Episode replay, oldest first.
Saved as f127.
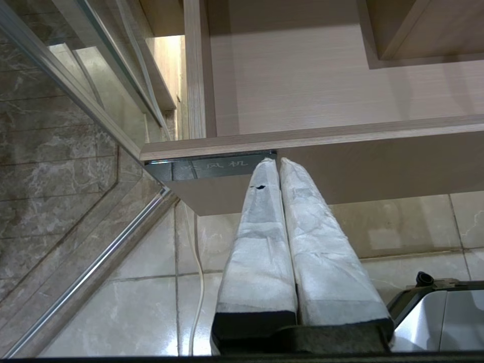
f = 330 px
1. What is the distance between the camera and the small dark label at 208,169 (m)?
0.260 meters
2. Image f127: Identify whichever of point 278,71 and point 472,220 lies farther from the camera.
Point 472,220
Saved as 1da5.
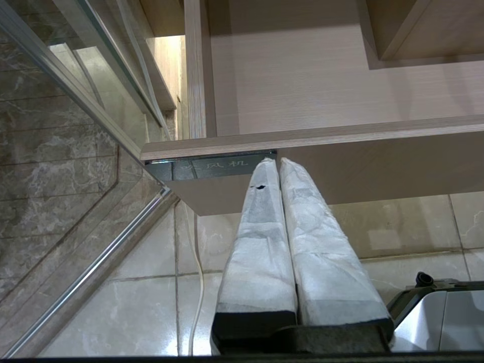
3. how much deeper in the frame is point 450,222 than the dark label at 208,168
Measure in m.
0.397 meters
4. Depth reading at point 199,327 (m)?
0.602 meters
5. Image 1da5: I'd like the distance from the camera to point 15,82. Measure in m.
0.730 meters
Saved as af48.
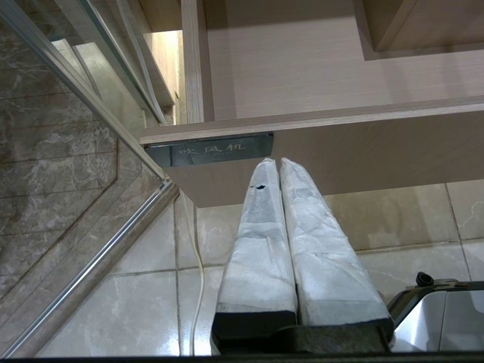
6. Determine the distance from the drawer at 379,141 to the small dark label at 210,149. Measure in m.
0.147 meters
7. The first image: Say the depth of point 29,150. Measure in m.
0.681 meters
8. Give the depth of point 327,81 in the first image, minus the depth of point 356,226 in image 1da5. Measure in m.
-0.188 meters
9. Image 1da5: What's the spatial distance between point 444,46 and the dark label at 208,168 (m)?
0.416 meters
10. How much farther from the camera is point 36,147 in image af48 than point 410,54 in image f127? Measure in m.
0.210 meters
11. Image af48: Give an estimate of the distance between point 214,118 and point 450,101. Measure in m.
0.290 meters
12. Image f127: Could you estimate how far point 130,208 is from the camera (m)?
0.630 meters
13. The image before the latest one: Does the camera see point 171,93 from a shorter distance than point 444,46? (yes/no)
No
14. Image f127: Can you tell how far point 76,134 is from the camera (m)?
0.690 meters
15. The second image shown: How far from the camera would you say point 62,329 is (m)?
0.597 meters
